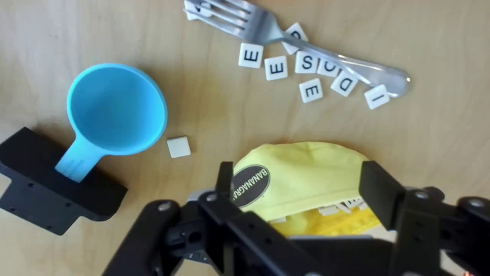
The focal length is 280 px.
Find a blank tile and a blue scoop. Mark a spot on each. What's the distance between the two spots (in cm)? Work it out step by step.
Blank tile: at (179, 147), depth ~ 26.2 cm
Blue scoop: at (116, 109), depth ~ 23.7 cm
Gap in the image plane ~ 5.7 cm
Depth gap = 26.2 - 23.7 = 2.5 cm
Total distance = sqrt(gap in the image plane**2 + depth gap**2) = sqrt(5.7**2 + 2.5**2) = 6.2 cm
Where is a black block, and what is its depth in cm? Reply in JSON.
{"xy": [53, 191], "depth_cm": 21.9}
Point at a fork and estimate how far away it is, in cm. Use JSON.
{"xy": [264, 25], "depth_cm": 22.4}
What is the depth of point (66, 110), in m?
0.240
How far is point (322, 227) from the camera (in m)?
0.281
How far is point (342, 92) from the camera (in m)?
0.257
